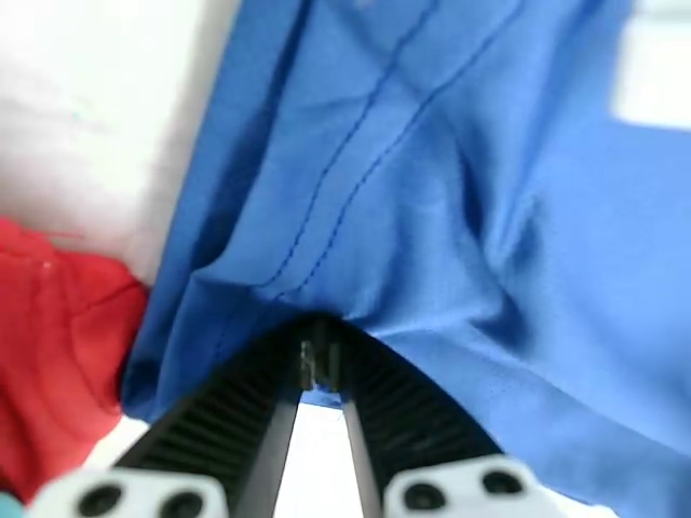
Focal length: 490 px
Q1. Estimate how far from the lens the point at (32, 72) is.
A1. 0.074 metres.

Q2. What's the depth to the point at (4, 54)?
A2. 0.072 metres.

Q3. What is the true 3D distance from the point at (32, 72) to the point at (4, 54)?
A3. 0.004 metres.

